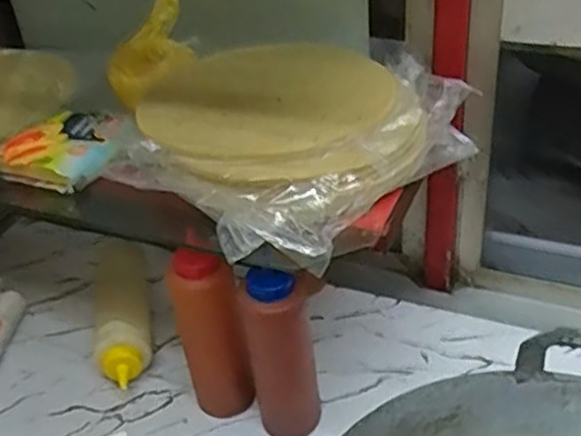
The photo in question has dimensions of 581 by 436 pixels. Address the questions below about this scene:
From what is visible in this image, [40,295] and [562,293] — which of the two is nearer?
[562,293]

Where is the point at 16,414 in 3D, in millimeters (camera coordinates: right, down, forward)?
(-287, 205, 719)

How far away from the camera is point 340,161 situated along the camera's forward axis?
0.487 metres

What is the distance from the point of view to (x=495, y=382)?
20.19 inches

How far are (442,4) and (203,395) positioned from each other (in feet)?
1.438

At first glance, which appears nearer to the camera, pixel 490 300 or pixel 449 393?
pixel 449 393

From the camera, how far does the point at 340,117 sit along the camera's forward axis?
533 millimetres

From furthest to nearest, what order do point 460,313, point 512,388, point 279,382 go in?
point 460,313, point 279,382, point 512,388

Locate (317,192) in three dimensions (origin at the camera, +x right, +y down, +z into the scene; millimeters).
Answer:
(19, -18, 481)

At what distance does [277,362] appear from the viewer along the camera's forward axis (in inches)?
24.11

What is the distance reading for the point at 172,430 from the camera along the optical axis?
682 mm

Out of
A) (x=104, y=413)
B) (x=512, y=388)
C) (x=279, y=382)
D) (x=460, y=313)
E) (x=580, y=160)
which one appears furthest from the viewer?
(x=580, y=160)

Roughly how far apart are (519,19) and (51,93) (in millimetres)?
487

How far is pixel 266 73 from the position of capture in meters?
0.591

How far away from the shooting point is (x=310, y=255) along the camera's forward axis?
1.494 feet

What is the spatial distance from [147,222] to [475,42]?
13.43 inches

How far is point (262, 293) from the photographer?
22.14 inches

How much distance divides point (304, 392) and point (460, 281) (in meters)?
0.264

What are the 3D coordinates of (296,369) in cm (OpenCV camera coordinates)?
(0.5, 13.5, 61.9)

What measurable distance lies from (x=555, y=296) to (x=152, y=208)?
1.502 feet

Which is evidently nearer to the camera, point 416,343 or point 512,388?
point 512,388

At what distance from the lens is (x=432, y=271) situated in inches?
31.85

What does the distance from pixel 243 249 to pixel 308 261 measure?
4.9 cm
